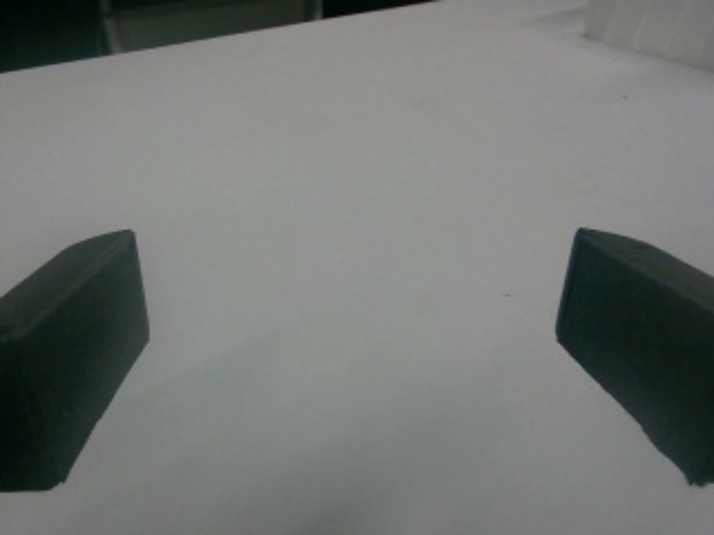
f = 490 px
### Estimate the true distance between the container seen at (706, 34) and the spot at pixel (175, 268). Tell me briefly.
44.1 cm or so.

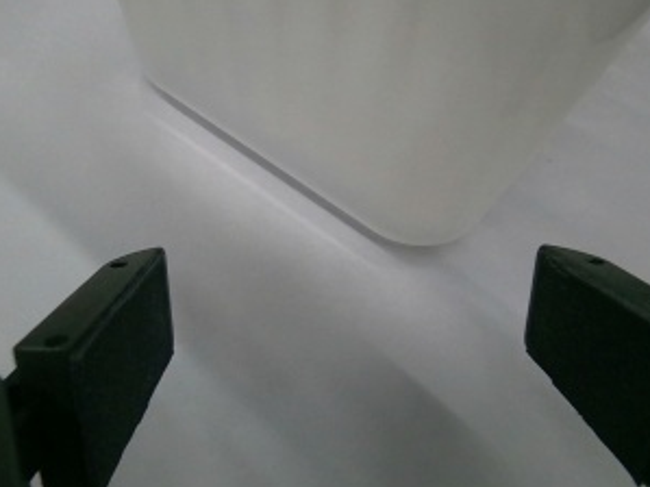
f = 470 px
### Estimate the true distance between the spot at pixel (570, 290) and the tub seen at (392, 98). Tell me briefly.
5.1 cm or so.

